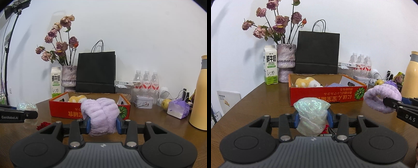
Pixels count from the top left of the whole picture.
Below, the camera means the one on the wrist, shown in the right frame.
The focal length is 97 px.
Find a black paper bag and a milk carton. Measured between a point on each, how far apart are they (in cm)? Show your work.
Black paper bag: pixel (317, 53), depth ≈ 54.0 cm
Milk carton: pixel (270, 70), depth ≈ 50.9 cm
Gap across the image ≈ 29.0 cm
Depth gap = 54.0 - 50.9 = 3.1 cm
Straight-line distance = sqrt(gap across the image^2 + depth gap^2) = sqrt(29.0^2 + 3.1^2) = 29.2 cm
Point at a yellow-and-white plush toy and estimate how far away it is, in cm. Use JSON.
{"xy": [307, 83], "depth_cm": 46.3}
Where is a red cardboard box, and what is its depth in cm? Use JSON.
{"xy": [327, 93], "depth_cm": 33.6}
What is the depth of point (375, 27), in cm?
58.2
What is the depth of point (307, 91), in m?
0.313
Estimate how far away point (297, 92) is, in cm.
30.6
